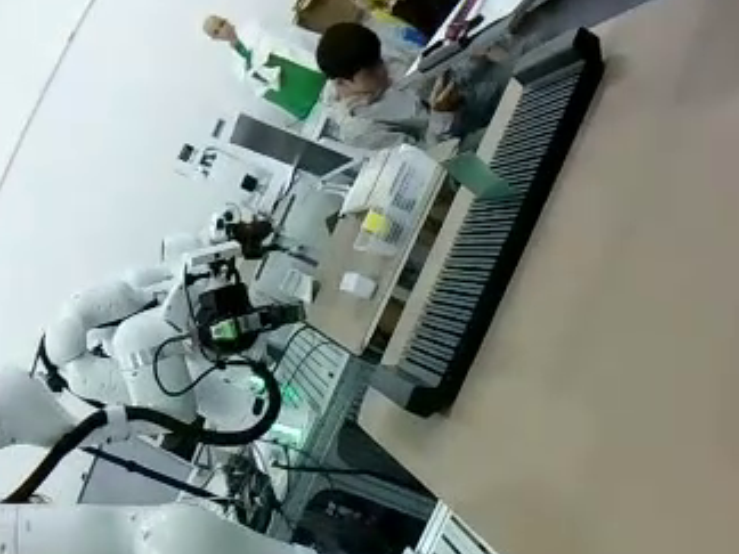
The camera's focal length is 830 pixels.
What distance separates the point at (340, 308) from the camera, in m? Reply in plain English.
About 2.38 metres from the camera.
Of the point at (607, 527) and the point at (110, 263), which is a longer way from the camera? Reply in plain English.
The point at (110, 263) lies farther out.
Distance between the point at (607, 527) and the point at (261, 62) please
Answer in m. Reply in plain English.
~4.79 metres
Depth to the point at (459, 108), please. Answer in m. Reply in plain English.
Estimated at 2.91 metres.
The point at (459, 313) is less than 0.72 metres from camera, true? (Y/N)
N.
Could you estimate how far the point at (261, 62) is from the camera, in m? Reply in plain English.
That's 5.00 metres.
